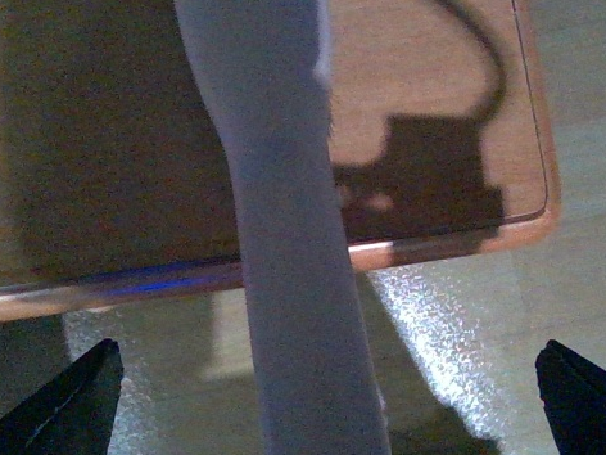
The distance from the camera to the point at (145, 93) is 18 cm.
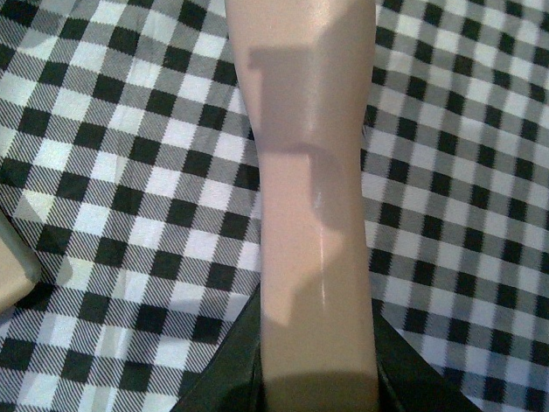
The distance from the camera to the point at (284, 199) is 7 cm.
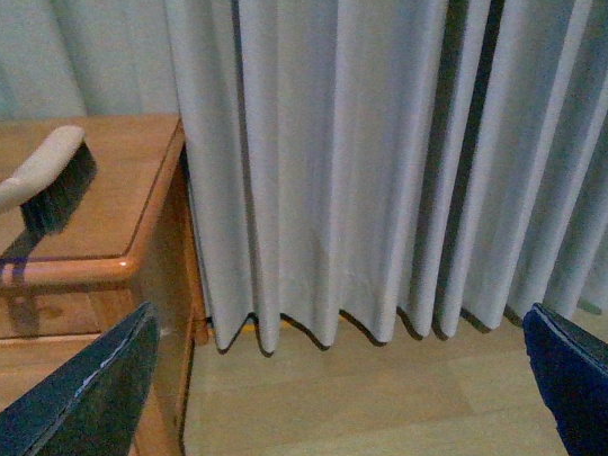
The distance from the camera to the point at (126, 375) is 9 cm.
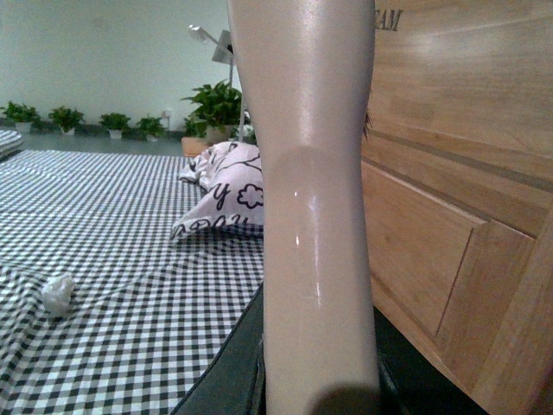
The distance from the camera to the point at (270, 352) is 7 cm.
